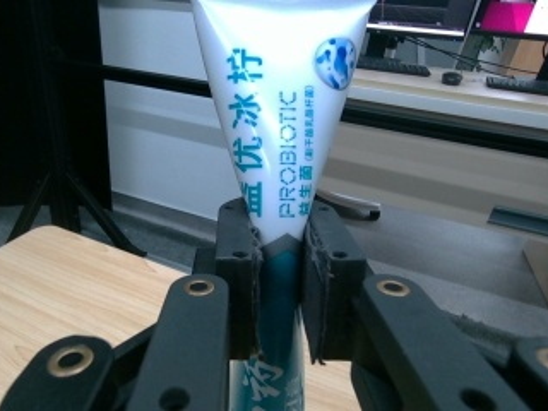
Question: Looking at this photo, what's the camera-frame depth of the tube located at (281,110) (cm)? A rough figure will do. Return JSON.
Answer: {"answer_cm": 8}

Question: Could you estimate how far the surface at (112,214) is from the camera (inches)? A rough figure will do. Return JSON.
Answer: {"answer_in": 68}

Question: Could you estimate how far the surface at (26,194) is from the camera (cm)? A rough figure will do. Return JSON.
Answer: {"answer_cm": 148}

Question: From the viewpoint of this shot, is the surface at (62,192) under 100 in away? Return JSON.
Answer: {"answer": true}

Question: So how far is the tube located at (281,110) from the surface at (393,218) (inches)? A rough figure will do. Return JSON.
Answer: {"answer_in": 78}

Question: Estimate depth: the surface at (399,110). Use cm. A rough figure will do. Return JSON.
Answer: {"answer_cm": 116}

